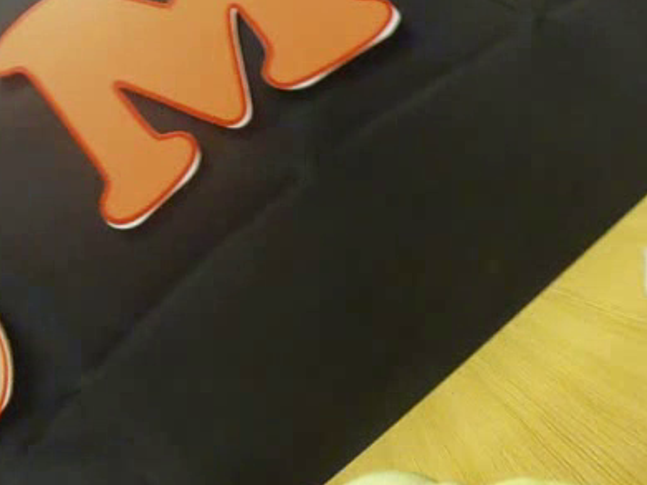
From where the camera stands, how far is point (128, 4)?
529mm

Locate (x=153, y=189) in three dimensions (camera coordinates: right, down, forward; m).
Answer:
(-0.195, -0.070, 0.576)

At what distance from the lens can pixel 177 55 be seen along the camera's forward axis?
0.549 meters

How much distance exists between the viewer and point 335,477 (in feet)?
2.204

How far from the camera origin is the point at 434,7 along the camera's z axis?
58.3 cm

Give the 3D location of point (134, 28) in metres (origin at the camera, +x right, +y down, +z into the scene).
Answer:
(-0.234, -0.272, 0.536)

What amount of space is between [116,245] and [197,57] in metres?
0.247

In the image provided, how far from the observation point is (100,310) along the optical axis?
0.591 meters

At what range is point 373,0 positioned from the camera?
1.930 ft

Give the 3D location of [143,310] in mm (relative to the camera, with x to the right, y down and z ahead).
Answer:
(-218, 81, 600)

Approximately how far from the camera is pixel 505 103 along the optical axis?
0.618 m

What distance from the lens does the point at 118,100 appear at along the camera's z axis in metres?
0.550

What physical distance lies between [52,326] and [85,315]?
0.167 feet

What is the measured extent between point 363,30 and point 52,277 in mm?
481

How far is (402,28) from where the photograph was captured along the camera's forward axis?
1.973 feet

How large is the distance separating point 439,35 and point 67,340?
0.603 meters
